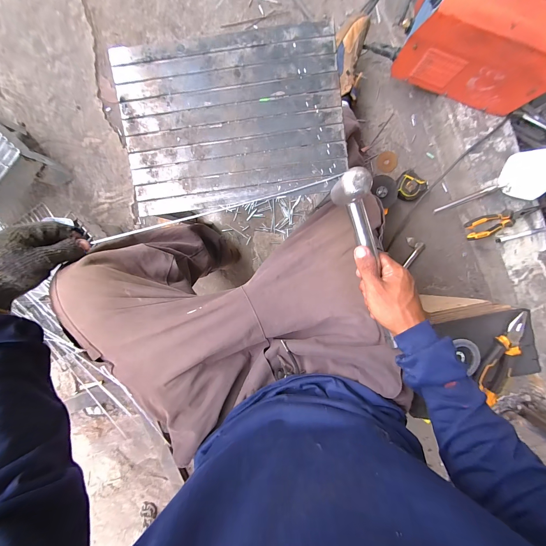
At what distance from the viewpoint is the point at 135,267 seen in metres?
0.405

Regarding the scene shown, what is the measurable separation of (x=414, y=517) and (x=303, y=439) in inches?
4.95

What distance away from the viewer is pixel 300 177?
0.394 m

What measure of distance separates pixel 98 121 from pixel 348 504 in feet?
3.483

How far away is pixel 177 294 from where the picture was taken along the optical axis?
39.1 cm

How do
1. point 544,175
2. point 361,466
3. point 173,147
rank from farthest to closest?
point 544,175, point 173,147, point 361,466

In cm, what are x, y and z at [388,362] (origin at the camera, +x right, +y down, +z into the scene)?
(17.4, 13.6, 37.0)

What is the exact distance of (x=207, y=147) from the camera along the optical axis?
0.391m

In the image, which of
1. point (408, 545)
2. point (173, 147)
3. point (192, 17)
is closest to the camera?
point (408, 545)

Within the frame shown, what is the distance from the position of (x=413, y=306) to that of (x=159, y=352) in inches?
13.70

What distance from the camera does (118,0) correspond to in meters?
0.731

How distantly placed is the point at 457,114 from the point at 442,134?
5.5cm

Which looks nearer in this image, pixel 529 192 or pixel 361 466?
pixel 361 466

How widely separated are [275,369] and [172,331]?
0.173 m

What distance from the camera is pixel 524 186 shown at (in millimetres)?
639

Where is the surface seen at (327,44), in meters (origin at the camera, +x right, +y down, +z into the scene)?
(0.083, -0.348, 0.373)

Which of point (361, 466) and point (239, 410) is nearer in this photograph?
point (361, 466)

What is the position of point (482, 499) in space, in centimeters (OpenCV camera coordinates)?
(22.4, 24.1, 26.1)

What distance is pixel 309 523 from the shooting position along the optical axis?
0.189m

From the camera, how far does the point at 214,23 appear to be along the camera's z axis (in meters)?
0.723

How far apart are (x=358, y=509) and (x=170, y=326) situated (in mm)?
291

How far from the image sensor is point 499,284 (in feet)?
2.431

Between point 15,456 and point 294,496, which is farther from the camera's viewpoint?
point 15,456
